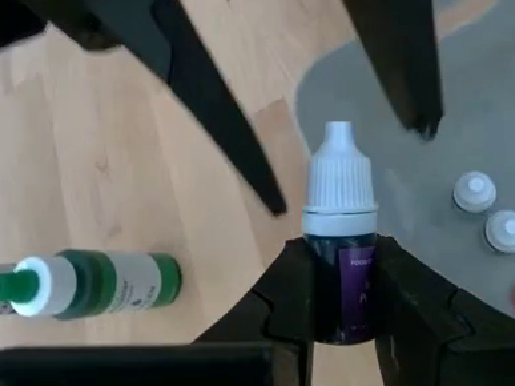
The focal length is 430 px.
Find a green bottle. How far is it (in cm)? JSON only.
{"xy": [73, 284], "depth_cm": 19.8}
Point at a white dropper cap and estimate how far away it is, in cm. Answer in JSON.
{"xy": [340, 209], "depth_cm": 9.4}
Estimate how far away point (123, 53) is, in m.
0.33
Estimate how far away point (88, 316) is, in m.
0.21
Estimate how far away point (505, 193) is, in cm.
21.5
